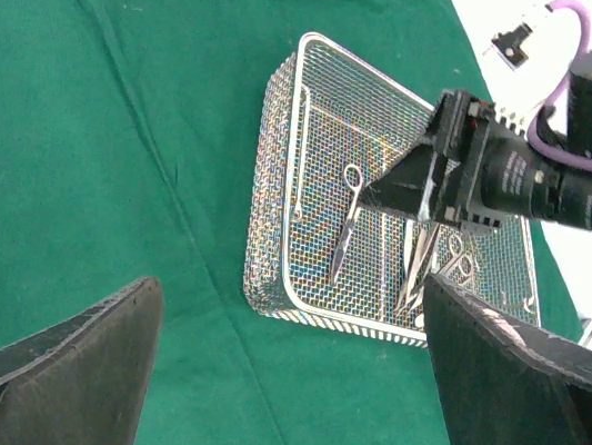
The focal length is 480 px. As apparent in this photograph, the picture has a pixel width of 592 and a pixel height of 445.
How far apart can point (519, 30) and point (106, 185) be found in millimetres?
323

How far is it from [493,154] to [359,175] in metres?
0.174

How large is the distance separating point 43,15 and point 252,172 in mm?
197

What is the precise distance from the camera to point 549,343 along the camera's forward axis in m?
0.089

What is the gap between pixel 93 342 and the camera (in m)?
0.097

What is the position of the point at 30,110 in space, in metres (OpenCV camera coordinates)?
(-0.181, -0.076, 0.326)

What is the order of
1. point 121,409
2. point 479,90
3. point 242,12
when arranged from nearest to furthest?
point 121,409
point 242,12
point 479,90

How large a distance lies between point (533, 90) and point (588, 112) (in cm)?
50.1

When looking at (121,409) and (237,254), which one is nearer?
(121,409)

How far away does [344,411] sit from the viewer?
418 millimetres

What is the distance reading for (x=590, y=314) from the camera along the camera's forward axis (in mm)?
763

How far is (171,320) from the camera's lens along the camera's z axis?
1.133 feet

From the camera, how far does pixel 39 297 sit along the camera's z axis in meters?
0.299

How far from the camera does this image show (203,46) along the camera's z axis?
1.404 feet

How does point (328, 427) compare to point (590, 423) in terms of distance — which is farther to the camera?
point (328, 427)

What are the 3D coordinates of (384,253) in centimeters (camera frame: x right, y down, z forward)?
(9.2, 3.2, 50.0)

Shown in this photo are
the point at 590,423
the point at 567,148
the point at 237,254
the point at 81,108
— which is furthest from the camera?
the point at 237,254

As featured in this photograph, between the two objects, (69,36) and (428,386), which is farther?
(428,386)

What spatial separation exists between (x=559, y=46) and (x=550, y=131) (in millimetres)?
452

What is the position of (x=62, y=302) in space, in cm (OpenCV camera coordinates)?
(-15.0, 5.1, 30.7)

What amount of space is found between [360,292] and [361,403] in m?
0.101

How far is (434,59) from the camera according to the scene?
66.8 cm

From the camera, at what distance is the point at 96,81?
14.13 inches
